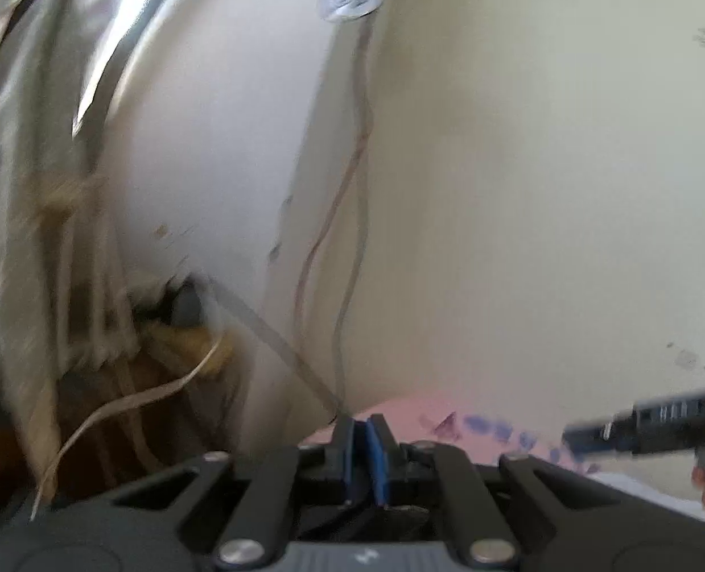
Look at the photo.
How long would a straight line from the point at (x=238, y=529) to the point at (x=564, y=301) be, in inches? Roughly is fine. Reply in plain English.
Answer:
They're about 23 inches apart.
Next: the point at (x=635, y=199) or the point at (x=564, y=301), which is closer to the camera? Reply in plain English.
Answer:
Pretty sure it's the point at (x=635, y=199).
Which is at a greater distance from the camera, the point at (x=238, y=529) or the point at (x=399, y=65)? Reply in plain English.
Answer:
It would be the point at (x=399, y=65).
